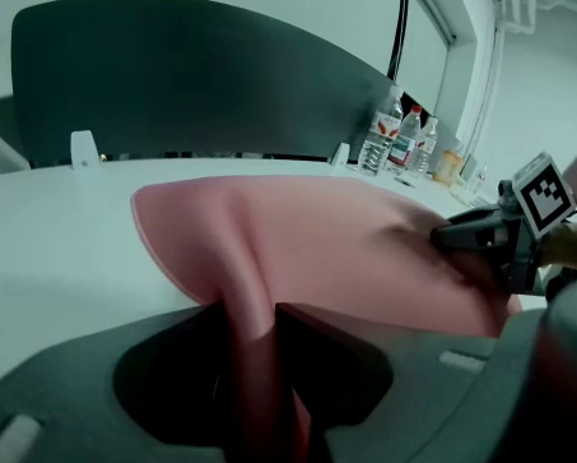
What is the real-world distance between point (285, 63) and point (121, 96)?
0.883 feet

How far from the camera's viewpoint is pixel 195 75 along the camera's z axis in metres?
0.205

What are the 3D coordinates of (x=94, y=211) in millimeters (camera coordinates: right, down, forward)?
(-196, -16, 135)

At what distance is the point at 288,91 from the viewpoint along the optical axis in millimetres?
296

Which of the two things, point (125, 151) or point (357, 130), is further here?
point (357, 130)

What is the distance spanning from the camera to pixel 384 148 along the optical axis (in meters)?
0.443

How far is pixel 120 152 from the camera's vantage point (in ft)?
0.696

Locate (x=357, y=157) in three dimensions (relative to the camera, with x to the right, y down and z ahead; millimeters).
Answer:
(199, -204, 518)

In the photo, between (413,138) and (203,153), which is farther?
(413,138)

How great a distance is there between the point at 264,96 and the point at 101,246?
12.70 inches

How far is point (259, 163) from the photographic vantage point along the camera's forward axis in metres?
0.342

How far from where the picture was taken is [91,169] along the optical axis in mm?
186

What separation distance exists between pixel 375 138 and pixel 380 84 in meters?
0.141

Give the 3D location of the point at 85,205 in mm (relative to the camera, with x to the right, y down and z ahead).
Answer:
(-214, -22, 135)

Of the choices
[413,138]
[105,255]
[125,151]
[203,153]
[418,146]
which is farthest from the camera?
[418,146]

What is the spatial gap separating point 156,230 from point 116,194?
107 millimetres

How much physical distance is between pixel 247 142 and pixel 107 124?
0.783 feet

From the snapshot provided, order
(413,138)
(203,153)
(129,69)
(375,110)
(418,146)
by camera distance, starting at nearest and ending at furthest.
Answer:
(129,69)
(203,153)
(375,110)
(413,138)
(418,146)

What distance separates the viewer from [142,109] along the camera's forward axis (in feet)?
0.632

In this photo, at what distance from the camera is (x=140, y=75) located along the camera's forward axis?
0.532ft

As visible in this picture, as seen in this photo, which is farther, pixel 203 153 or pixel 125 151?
pixel 203 153

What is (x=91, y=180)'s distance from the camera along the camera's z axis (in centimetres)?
16.7

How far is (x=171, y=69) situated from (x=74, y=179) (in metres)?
0.211
